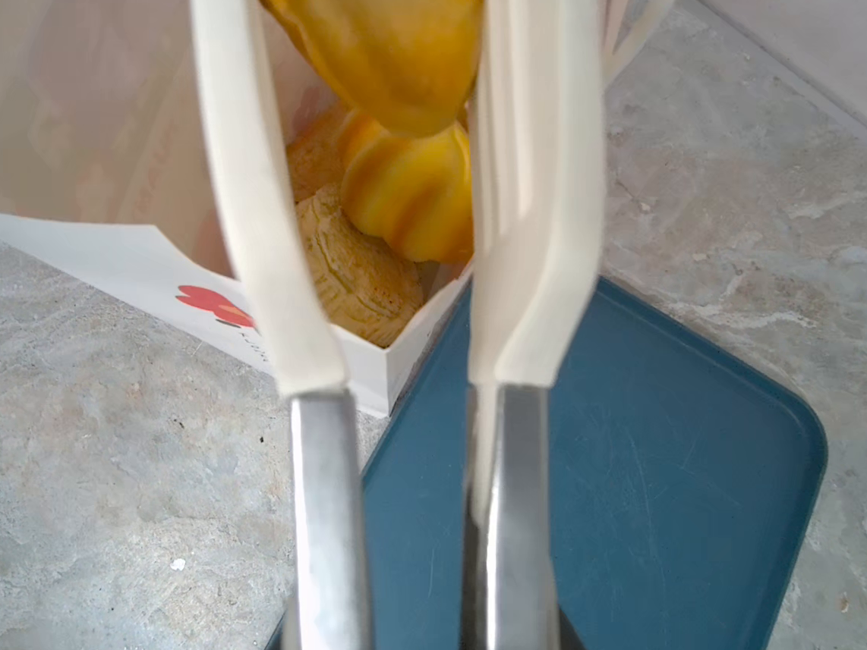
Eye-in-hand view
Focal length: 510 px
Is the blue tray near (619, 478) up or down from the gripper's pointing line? down
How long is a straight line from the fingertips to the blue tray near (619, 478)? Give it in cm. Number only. 29.6
